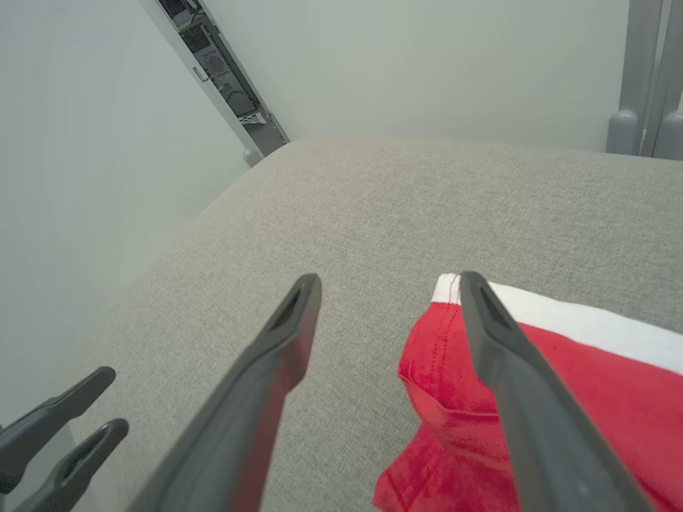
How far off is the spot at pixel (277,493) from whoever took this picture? 22.8 centimetres.
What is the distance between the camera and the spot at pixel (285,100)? 107.4 centimetres.
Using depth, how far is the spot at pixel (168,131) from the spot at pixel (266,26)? 35.6 centimetres.
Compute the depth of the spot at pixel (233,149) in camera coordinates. 97.6 centimetres.
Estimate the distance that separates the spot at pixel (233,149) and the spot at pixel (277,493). 90.3 centimetres.
